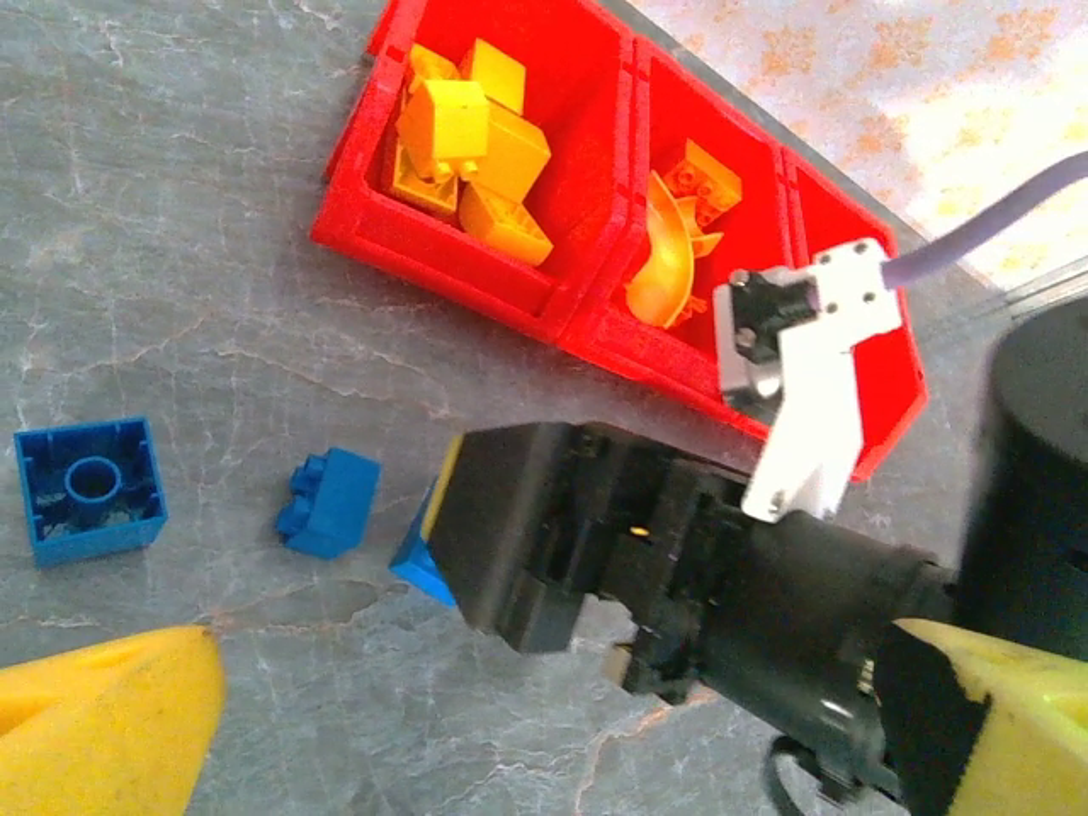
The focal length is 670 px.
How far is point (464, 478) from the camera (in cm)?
19.2
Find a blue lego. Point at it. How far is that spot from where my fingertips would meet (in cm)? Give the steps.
Where the fingertips would meet: at (544, 657), depth ≈ 9.4 cm
Blue lego: at (323, 522), depth ≈ 22.5 cm
Forward = object depth − fingertip depth = 22.5 − 9.4 = 13.1 cm
Right of the fingertips ≈ -7.3 cm
Down from the fingertips ≈ 0.3 cm
Total distance = √(forward² + right² + down²) = √(13.1² + (-7.3)² + 0.3²) = 15.0 cm
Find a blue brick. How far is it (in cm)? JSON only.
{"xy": [413, 565], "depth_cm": 25.1}
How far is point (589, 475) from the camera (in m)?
0.17
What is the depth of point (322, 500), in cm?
22.7
